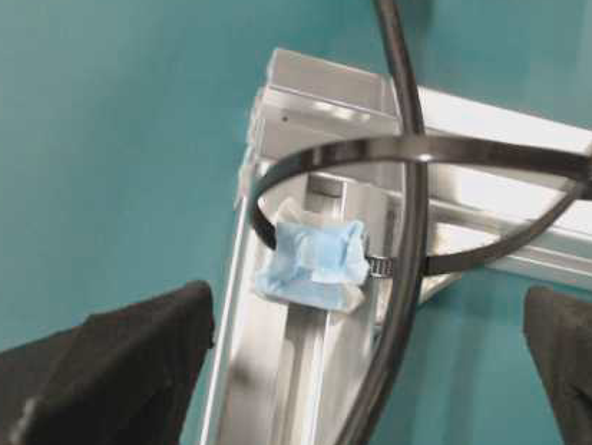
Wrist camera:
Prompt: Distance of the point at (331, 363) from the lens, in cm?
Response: 18.5

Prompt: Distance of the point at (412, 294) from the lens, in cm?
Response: 17.7

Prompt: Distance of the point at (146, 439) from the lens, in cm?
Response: 12.8

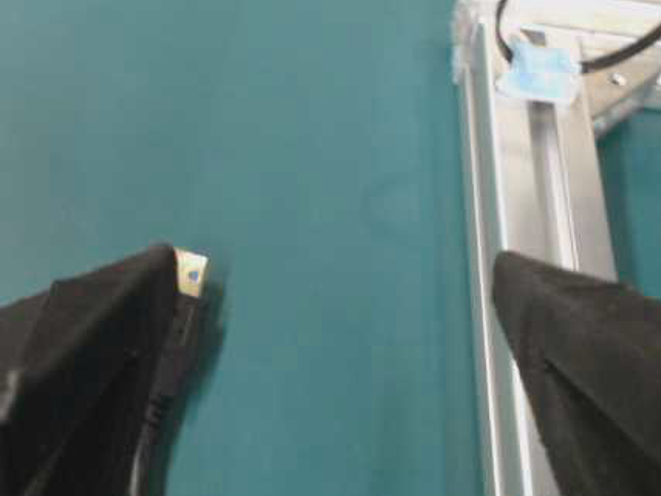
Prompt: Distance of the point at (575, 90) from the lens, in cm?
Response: 27.7

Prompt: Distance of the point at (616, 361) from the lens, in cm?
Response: 11.2

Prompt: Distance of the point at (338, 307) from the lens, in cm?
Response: 26.7

